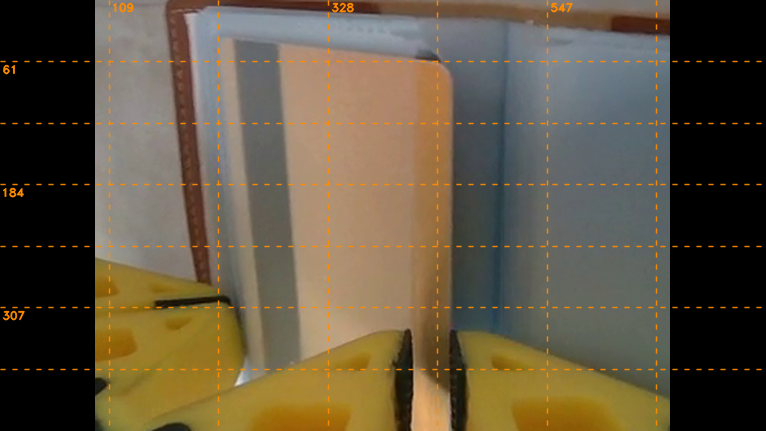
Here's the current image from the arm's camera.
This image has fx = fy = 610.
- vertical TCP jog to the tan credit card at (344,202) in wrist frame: Up by 2 cm.
